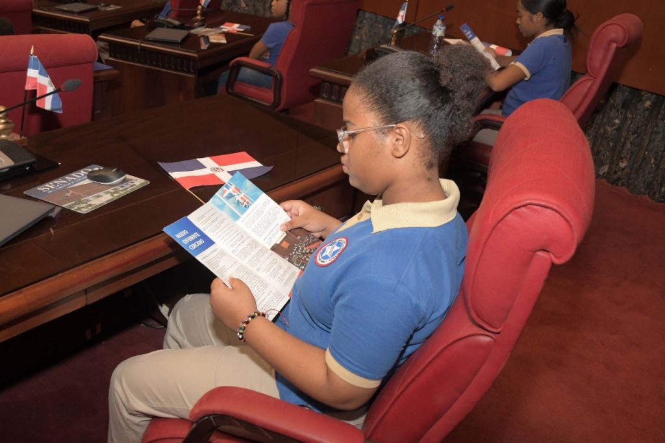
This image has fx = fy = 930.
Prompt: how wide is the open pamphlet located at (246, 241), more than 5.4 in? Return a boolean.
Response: true

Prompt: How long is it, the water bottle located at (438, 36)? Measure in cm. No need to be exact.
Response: About 17 cm.

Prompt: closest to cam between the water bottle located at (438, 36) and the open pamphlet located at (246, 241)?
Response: The open pamphlet sits closer.

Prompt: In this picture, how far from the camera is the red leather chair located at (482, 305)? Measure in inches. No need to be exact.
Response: The camera is 67 in from the red leather chair located at (482, 305).

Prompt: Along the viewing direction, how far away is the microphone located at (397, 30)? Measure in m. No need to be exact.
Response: It's 3.70 m away.

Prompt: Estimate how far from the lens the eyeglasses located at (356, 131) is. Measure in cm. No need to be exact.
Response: I'd estimate 189 cm.

